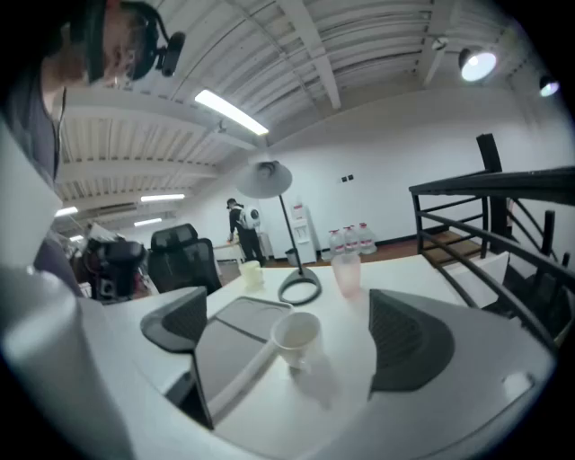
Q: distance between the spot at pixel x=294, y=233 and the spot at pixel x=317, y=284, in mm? ~2068 millimetres
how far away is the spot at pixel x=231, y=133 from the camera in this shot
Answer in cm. ~201.8 centimetres
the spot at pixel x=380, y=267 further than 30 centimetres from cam yes
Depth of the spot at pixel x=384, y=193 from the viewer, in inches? ~77.3 inches
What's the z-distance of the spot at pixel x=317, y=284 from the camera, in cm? ~41.3 centimetres
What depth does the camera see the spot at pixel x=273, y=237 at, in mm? ~2936 millimetres
